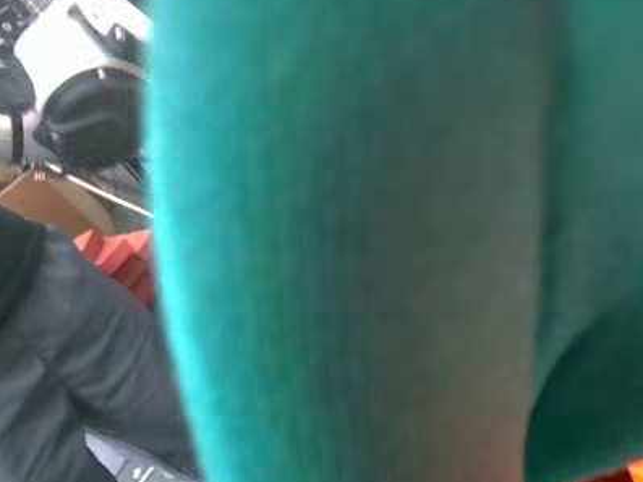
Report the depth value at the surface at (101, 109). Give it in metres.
Maybe 0.343m.
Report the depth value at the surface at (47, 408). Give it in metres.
Maybe 0.691m.
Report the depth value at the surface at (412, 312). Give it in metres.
Maybe 0.048m.
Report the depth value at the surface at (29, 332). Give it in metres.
Maybe 0.679m.
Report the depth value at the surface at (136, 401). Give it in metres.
Maybe 0.770m.
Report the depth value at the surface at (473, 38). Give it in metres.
Maybe 0.047m.
